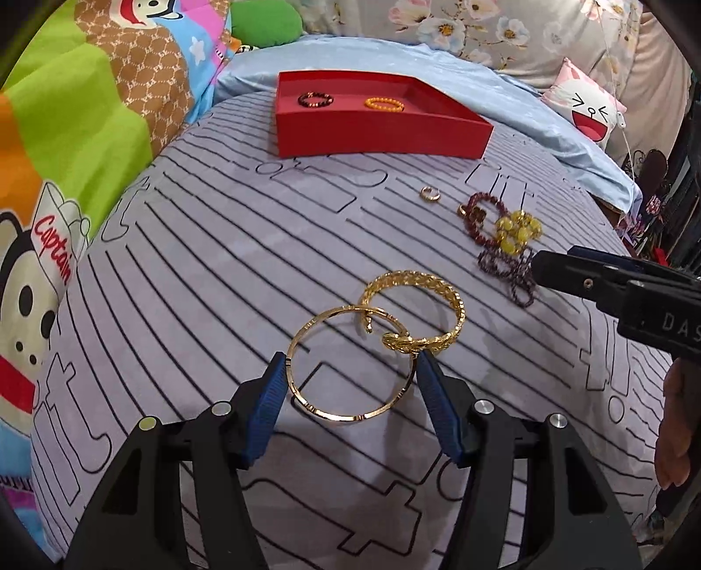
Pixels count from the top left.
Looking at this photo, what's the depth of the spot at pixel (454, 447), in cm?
6.4 centimetres.
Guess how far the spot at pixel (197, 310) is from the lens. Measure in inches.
5.6 inches.
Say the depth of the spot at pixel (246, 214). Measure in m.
0.190 metres.
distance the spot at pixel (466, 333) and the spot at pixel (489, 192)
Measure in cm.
17.2 centimetres.
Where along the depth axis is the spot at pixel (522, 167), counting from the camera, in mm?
299 millimetres.
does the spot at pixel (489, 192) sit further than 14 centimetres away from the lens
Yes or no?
Yes.
